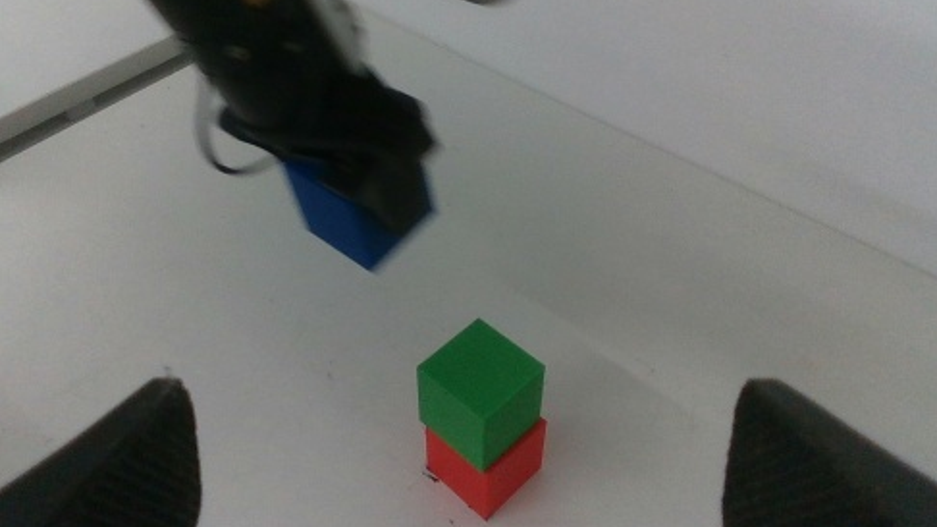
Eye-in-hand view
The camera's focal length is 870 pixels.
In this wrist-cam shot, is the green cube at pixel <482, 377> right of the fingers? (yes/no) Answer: Yes.
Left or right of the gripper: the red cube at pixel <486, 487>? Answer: Right.
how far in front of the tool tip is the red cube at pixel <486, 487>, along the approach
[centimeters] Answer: 30.4 cm.
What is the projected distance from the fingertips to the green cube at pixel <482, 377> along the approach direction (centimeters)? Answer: 30.1 cm.
